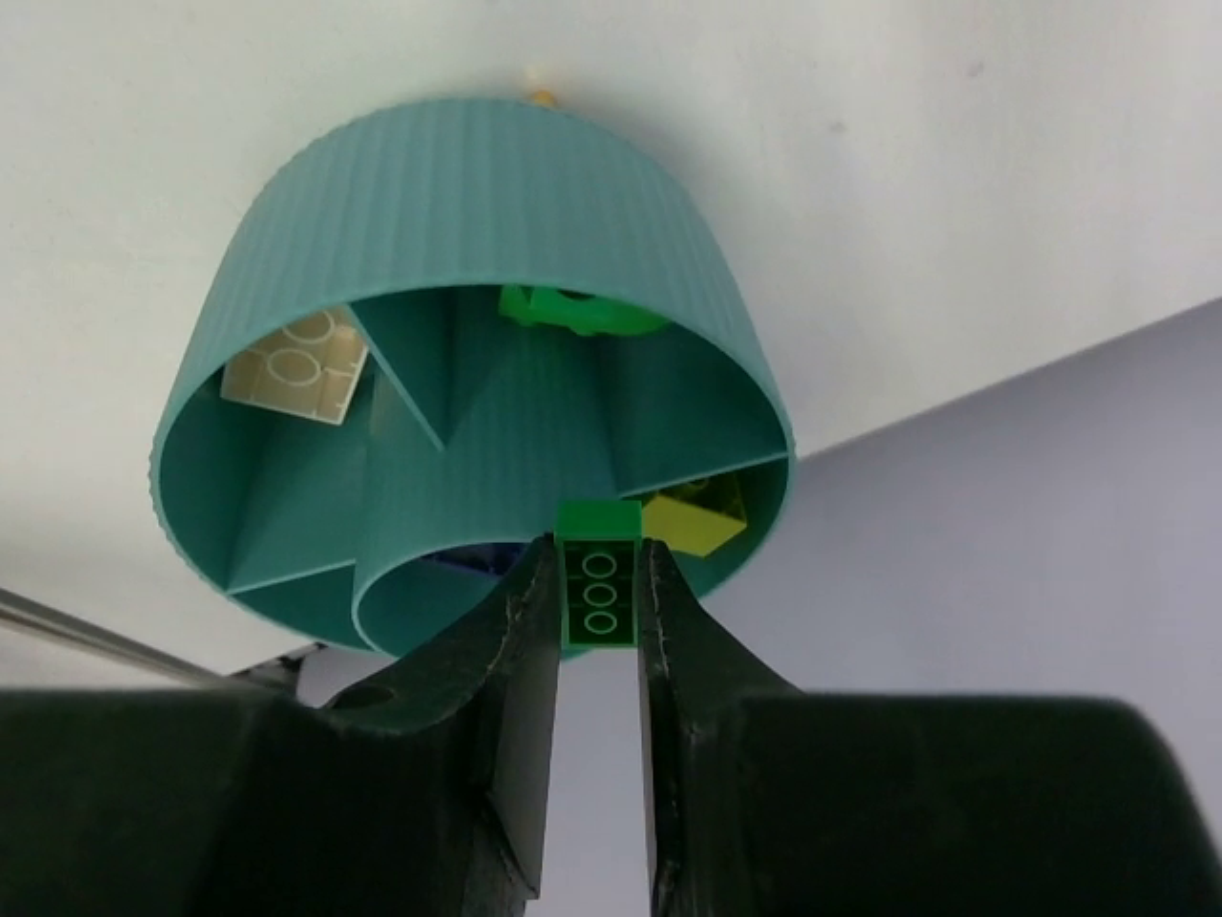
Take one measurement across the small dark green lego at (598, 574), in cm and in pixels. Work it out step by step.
Real size: about 2.8 cm
Edge pixels: (598, 501), (598, 646)
Size in pixels = 646 - 501 = 145 px
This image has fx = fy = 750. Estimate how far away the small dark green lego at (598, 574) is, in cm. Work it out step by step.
Depth = focal length * real size / size in pixels = 750 * 2.8 / 145 = 14.5 cm
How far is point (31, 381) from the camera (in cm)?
24.8
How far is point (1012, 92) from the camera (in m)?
0.21
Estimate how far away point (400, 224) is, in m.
0.14
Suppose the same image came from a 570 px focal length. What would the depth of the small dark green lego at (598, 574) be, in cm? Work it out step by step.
Depth = focal length * real size / size in pixels = 570 * 2.8 / 145 = 11.0 cm
